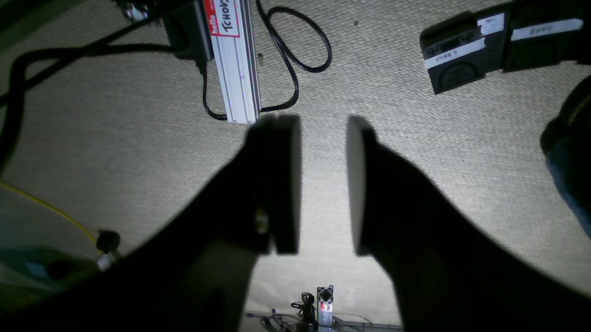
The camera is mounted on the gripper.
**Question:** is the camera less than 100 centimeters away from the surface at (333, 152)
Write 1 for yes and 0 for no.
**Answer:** 1

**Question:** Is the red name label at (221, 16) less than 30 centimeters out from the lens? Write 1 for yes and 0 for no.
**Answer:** 0

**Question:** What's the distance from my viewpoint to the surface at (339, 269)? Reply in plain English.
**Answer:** Estimated at 119 centimeters.

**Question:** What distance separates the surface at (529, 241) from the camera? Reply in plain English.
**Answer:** Approximately 94 centimeters.

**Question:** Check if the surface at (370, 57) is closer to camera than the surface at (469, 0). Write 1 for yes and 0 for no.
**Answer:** 0

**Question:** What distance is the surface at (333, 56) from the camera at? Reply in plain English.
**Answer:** Roughly 62 centimeters.

